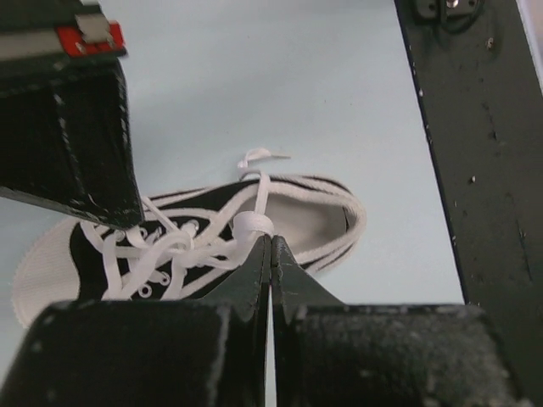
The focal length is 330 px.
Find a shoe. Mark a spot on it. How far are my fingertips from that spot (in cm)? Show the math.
Where the fingertips would meet: at (270, 245), depth ≈ 14.9 cm
Shoe: at (198, 233), depth ≈ 19.1 cm
Ahead = object depth - fingertip depth = 19.1 - 14.9 = 4.2 cm
Right of the fingertips ≈ -4.2 cm
Down from the fingertips ≈ -0.2 cm
Distance = √(ahead² + right² + down²) = √(4.2² + (-4.2)² + (-0.2)²) = 5.9 cm
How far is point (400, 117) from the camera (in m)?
0.296
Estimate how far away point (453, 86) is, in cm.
30.1
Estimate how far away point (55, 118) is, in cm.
11.7
